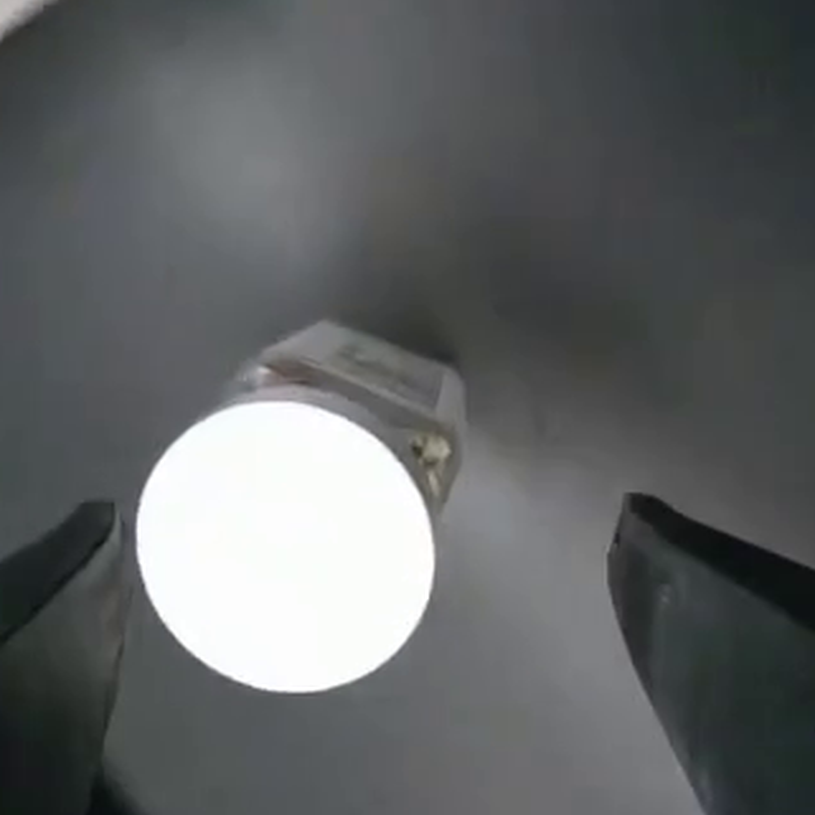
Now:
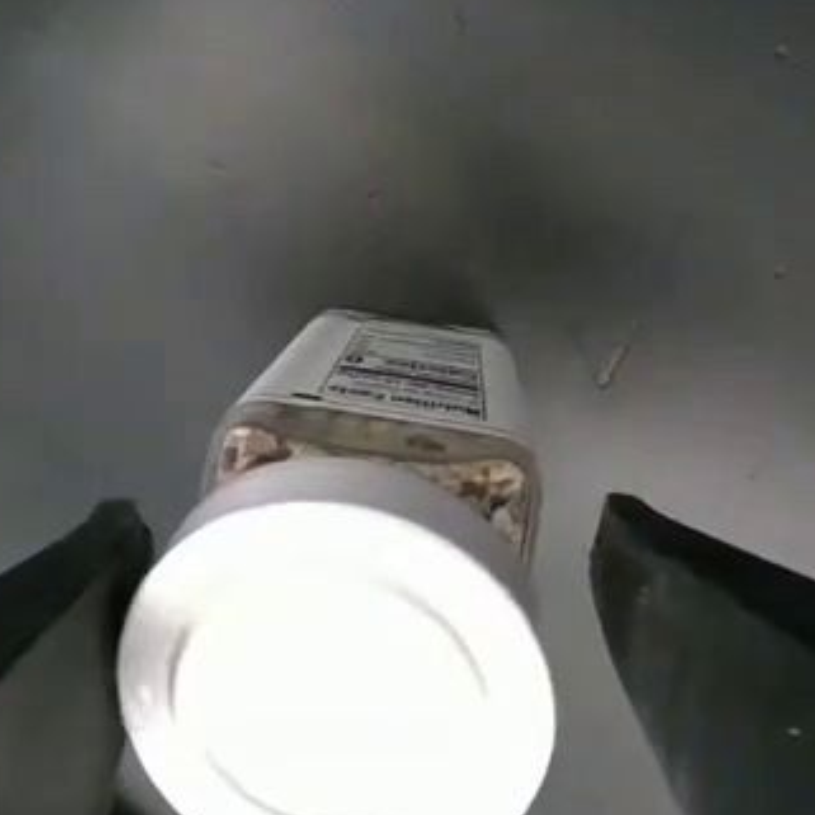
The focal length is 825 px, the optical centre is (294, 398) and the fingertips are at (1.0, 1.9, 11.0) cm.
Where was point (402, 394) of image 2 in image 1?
[386, 379]
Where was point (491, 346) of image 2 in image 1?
[451, 376]
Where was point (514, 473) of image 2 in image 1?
[444, 447]
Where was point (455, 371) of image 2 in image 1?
[420, 382]
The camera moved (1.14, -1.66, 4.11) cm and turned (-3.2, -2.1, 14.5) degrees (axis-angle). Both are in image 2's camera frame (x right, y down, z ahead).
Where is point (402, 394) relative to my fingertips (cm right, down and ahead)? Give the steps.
Same point in image 1: (386, 379)
Lens distortion: small
With the camera's turn undone = (386, 379) rotated by (3.2, 2.1, -14.5) degrees = (403, 307)
Parallax in y = 307 - 394 = -87 px
Pixels from centre = 307 - 398 = -91 px
Depth = (focal length * move down - pixels from centre * move ahead) / parallax = (825 * (-1.66) - (-91) * 4.11) / (-87) = (-1369.5 - (-374.01)) / (-87) = -995.49 / (-87) = 11.4 cm
Right of the camera = (x - centre x) * depth / focal length = (402 - 294) * 11.4 / 825 = 1.5 cm
Down from the camera = (y - centre y) * depth / focal length = (394 - 398) * 11.4 / 825 = -0.1 cm
Offset = (right, down, depth) - fingertips = (1.5, -0.1, 11.4) - (1.0, 1.9, 11.0) = (0.5, -2.0, 0.4) cm
Would closing now pinch that exact spot? maybe
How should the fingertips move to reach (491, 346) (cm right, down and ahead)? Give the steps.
Same point in image 1: (451, 376)
Lens distortion: small
With the camera's turn undone = (451, 376) rotated by (3.2, 2.1, -14.5) degrees = (467, 287)
Parallax in y = 287 - 346 = -59 px
Pixels from centre = 287 - 398 = -111 px
Depth = (focal length * move down - pixels from centre * move ahead) / parallax = (825 * (-1.66) - (-111) * 4.11) / (-59) = (-1369.5 - (-456.21)) / (-59) = -913.29 / (-59) = 15.5 cm
Right of the camera = (x - centre x) * depth / focal length = (491 - 294) * 15.5 / 825 = 3.7 cm
Down from the camera = (y - centre y) * depth / focal length = (346 - 398) * 15.5 / 825 = -1.0 cm
Offset = (right, down, depth) - fingertips = (3.7, -1.0, 15.5) - (1.0, 1.9, 11.0) = (2.7, -2.9, 4.5) cm
Would closing now pinch that exact spot? no
